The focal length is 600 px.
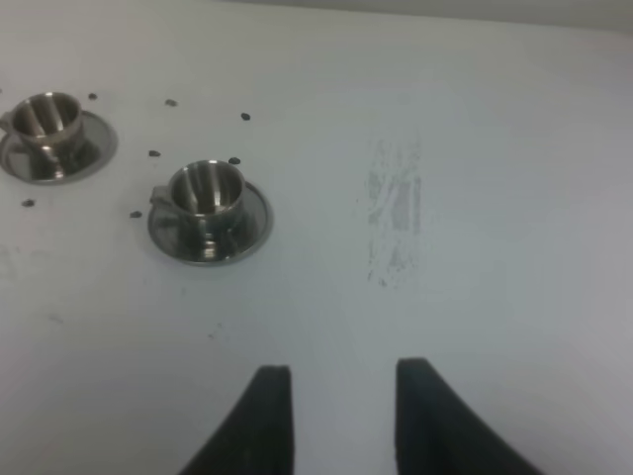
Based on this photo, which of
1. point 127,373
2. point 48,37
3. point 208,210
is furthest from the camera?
point 48,37

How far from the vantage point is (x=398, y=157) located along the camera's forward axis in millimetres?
543

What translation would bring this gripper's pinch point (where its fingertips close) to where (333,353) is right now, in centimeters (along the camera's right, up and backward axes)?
(0.8, -4.8, -29.1)

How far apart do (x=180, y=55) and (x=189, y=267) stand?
0.28 meters

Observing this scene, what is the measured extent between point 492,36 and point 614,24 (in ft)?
0.47

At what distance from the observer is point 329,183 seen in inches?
20.44

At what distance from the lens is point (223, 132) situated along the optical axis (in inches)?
22.12

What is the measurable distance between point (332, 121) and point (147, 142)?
0.564 feet

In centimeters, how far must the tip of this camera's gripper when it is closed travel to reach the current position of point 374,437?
27.2

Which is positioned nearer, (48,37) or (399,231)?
(399,231)

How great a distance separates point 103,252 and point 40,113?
149 millimetres

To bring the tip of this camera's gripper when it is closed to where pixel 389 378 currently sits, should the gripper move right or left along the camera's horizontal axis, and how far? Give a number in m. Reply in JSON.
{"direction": "right", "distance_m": 0.044}

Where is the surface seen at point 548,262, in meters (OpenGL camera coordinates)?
(0.177, -0.018, -0.468)

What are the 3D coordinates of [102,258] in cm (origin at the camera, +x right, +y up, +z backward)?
(-16.5, -1.5, -46.1)

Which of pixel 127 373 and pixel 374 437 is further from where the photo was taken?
pixel 127 373

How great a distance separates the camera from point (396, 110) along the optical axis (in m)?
0.59

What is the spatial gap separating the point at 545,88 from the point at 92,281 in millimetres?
467

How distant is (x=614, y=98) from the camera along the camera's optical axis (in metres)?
0.60

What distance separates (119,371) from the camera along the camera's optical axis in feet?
1.31

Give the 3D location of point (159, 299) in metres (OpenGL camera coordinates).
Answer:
(-0.115, -0.044, -0.437)

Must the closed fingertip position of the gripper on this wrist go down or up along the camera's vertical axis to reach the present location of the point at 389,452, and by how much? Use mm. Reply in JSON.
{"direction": "down", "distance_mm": 100}

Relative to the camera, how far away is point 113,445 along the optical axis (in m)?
0.37

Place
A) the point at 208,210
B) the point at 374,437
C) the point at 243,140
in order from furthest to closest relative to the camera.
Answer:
the point at 243,140
the point at 208,210
the point at 374,437

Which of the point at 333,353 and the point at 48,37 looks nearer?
the point at 333,353

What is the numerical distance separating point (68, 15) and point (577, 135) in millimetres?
556

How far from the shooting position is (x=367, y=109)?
58.8 centimetres

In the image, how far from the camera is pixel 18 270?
45.2cm
